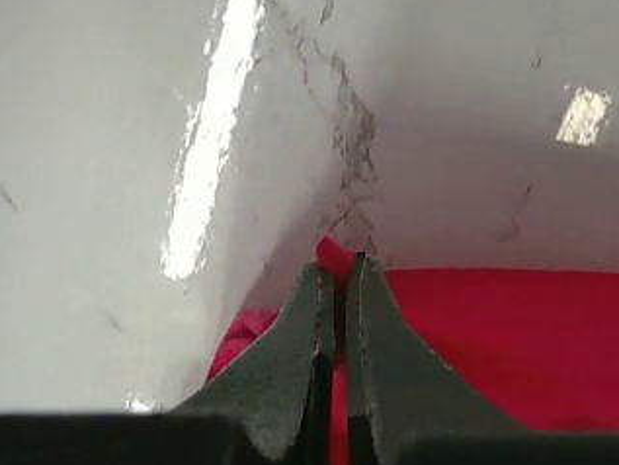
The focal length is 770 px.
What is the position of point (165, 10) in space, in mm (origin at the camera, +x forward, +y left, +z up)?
(185, 35, 54)

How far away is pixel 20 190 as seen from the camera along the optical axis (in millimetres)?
211

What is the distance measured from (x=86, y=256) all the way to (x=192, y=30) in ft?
0.239

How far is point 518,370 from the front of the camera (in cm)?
20.6

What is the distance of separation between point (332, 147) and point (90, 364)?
0.102m

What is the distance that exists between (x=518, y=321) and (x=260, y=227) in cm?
7.3

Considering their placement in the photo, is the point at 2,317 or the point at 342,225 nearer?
the point at 342,225

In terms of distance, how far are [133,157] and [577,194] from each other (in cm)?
11.6

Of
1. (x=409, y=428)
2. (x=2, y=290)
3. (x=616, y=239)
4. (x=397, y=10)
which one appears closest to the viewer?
(x=409, y=428)

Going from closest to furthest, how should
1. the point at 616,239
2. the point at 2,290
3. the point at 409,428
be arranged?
the point at 409,428 < the point at 616,239 < the point at 2,290

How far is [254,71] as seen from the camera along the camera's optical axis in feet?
0.623

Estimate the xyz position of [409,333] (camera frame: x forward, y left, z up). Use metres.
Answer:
(0.104, -0.014, -0.013)

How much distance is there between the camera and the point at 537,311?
201 mm

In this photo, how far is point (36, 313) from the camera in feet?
0.752

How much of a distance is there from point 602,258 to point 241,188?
99 millimetres

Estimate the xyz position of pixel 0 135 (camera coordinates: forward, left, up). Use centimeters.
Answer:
(20.5, 8.1, 2.6)

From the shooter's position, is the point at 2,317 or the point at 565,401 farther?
the point at 2,317

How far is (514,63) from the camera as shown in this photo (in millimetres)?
182

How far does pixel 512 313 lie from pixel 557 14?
78 millimetres

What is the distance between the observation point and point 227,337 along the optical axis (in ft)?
0.737

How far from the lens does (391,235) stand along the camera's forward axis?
206 millimetres

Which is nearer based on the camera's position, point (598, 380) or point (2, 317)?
point (598, 380)

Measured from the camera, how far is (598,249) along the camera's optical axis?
202 millimetres
